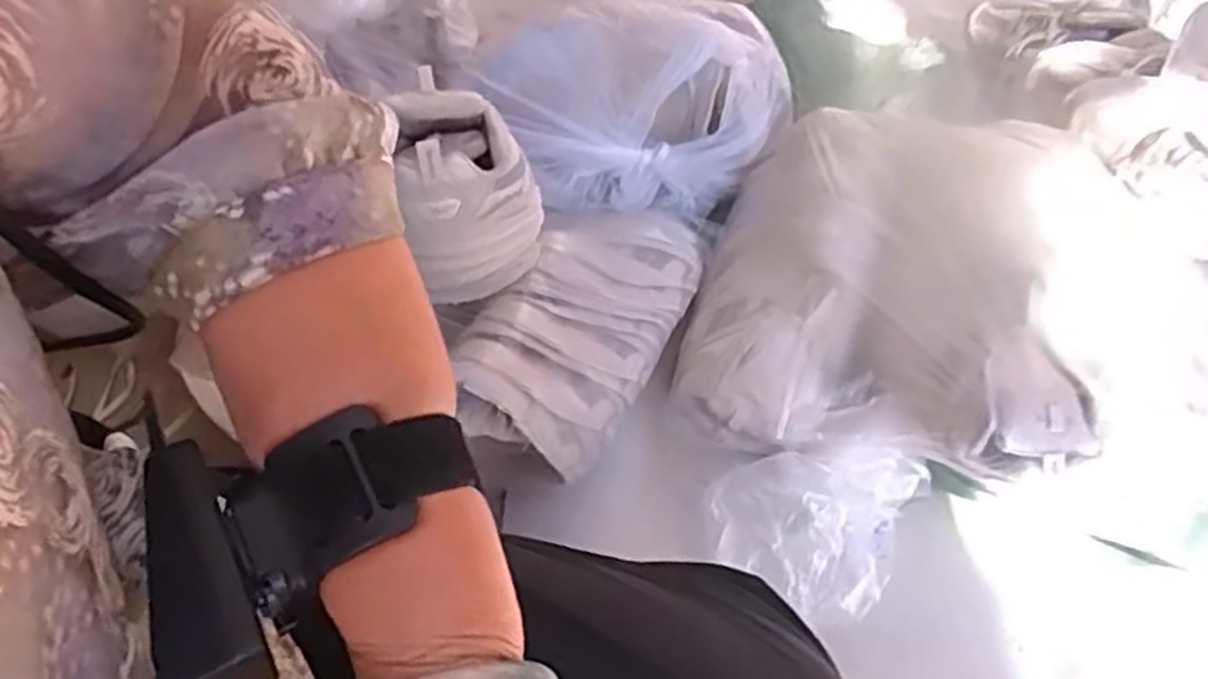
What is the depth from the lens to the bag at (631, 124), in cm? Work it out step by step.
Edges: (476, 87), (791, 89)
True size across the line of sight ≈ 31.7 cm
Apparent size = √((791 - 476)² + (89 - 87)²) = 315 px
Focal length ≈ 870 px
Depth = focal length × true size / apparent size = 870 × 31.7 / 315 = 87.6 cm
